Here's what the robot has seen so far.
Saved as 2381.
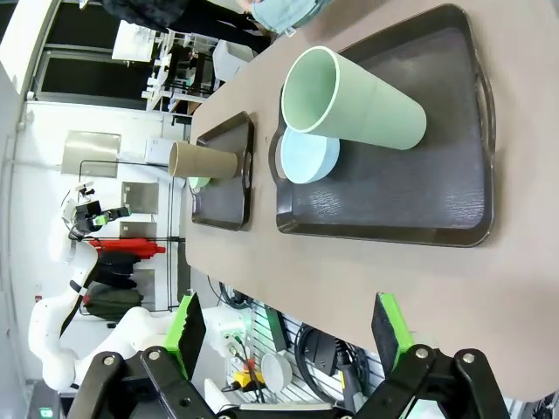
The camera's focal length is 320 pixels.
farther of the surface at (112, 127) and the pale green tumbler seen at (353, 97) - the surface at (112, 127)
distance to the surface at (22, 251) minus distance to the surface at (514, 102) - 2.68 meters
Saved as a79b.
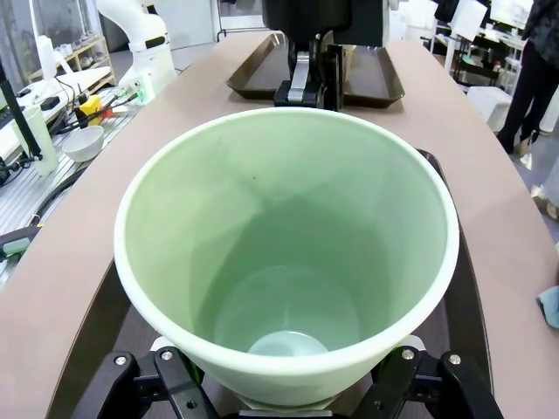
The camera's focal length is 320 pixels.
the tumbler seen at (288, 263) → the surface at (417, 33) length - 4.37 meters
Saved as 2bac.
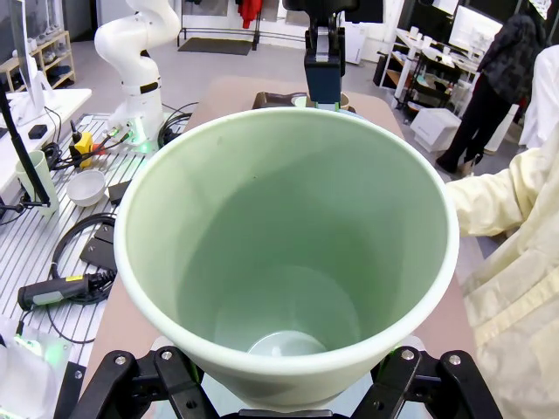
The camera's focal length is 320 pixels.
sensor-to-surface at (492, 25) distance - 2.11 meters
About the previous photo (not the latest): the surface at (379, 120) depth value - 0.42 meters
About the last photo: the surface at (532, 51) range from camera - 1.41 meters
